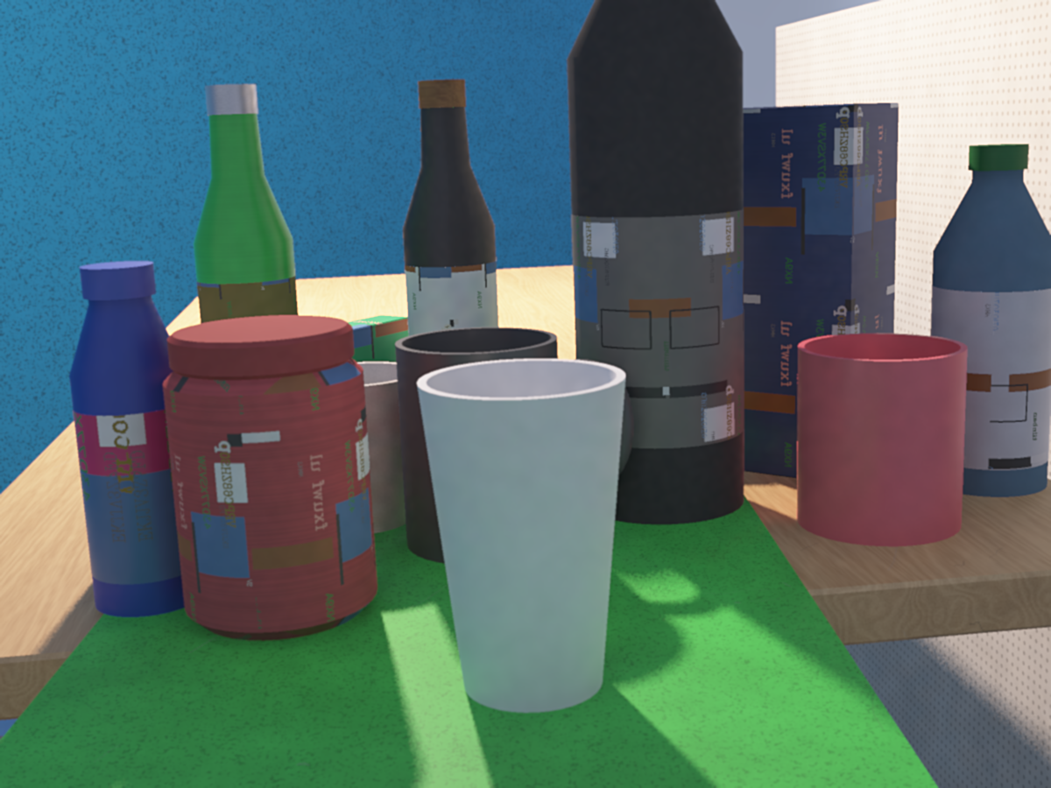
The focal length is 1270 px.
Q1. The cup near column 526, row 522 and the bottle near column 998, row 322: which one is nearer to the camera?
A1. The cup

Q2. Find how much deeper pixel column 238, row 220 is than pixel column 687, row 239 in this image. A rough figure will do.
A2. 14 centimetres

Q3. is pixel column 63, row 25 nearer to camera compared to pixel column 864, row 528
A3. No

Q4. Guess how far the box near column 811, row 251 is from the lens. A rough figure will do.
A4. 70 centimetres

